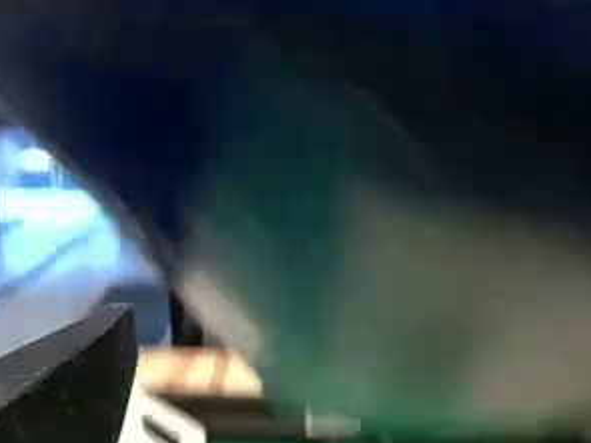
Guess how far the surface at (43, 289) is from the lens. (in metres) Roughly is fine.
About 3.43 metres
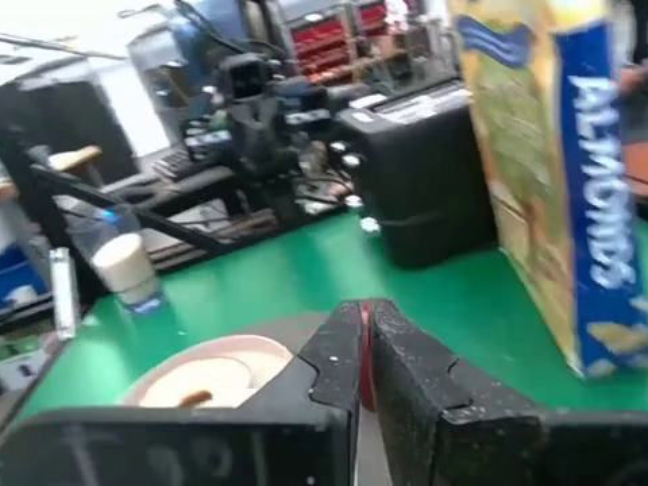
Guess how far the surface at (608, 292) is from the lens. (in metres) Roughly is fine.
About 0.27 metres
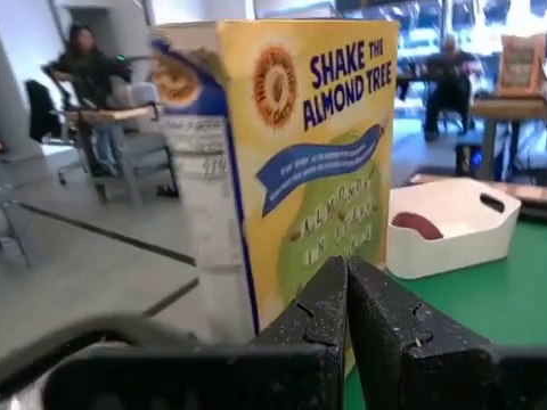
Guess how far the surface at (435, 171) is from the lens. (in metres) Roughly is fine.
About 3.23 metres
